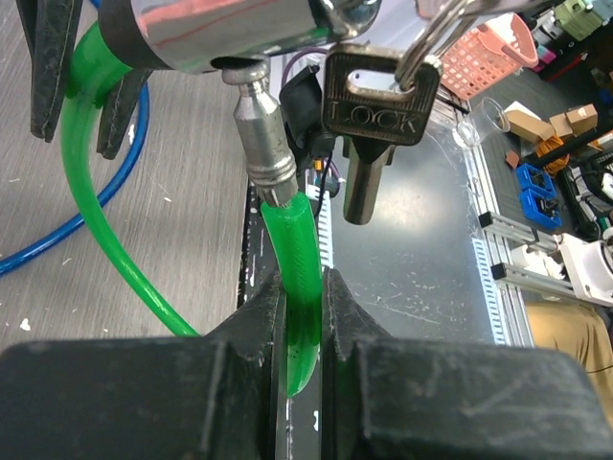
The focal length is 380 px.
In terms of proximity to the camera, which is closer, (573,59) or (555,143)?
(555,143)

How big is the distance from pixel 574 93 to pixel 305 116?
550.7 cm

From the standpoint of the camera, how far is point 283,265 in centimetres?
10.7

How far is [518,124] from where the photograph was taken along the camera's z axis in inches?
120.92

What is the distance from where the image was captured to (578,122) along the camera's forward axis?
3278 mm

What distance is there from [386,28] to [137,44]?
1.195 ft

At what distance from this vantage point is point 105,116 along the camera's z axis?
12.2 cm

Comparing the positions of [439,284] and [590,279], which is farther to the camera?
[590,279]

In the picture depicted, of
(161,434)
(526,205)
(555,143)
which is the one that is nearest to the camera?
(161,434)

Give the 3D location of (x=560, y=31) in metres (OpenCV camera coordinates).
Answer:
(2.563, -2.019, 3.752)

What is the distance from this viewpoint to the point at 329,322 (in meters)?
0.091

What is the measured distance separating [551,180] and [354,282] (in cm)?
323.0

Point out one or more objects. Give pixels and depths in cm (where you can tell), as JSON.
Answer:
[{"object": "key", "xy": [369, 115], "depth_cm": 6.7}, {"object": "green cable", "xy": [295, 251]}, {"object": "chrome lock barrel", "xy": [221, 29], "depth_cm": 7.4}]

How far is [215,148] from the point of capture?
19.98 inches

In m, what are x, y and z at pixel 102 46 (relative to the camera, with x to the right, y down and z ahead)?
(-0.053, -0.048, 0.097)

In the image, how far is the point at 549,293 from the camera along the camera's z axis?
0.812m

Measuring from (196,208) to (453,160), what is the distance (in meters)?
0.601

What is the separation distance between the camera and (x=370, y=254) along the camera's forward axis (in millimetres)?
576
